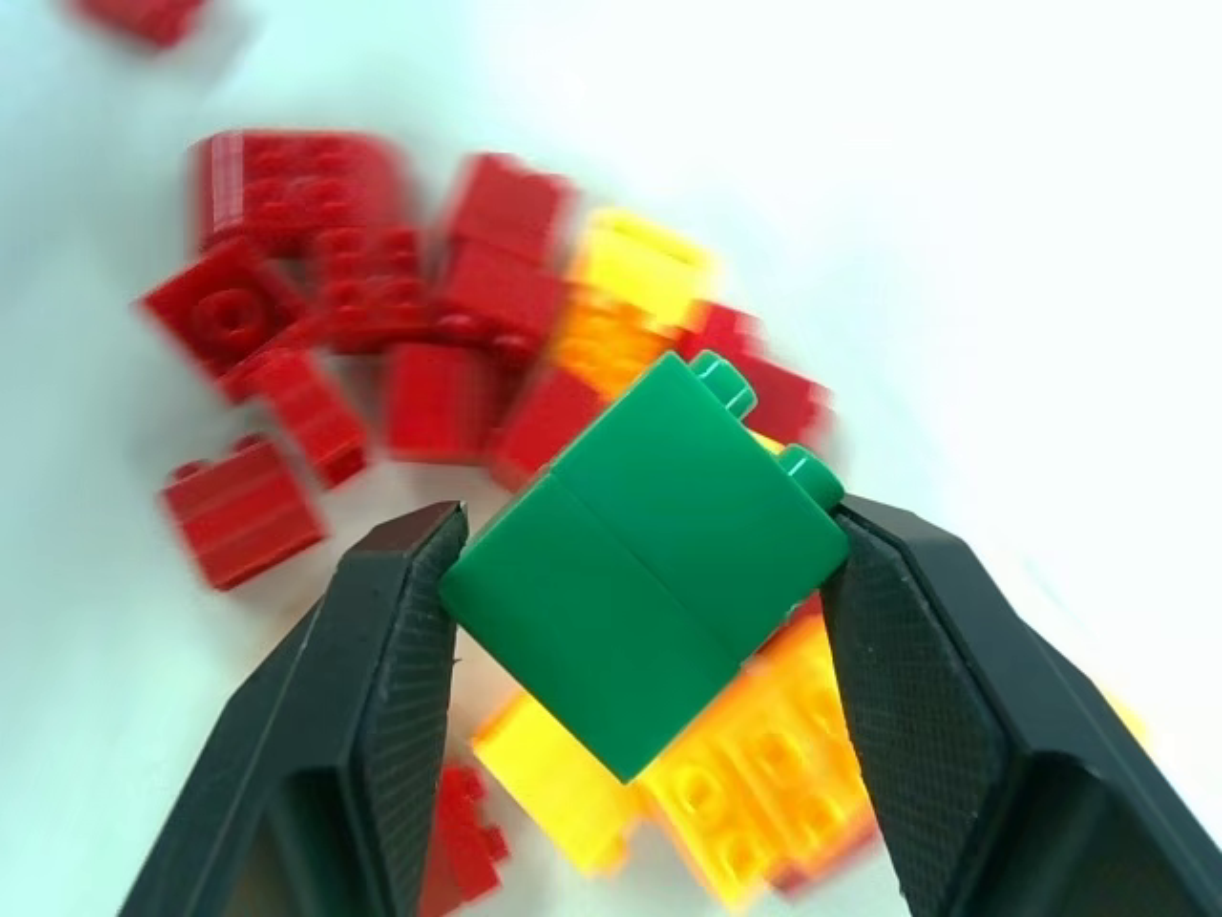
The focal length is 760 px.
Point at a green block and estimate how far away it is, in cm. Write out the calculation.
Position in the image: (548, 593)
Endpoints: (486, 529), (685, 727)
Size in pixels = sqrt((685 - 486)^2 + (727 - 529)^2) = 281 px
Physical size ≈ 3.3 cm
Distance from the camera = focal length * physical size / size in pixels = 760 * 3.3 / 281 = 8.9 cm
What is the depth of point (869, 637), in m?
0.084
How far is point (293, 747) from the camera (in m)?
0.061
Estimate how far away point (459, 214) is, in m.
0.168
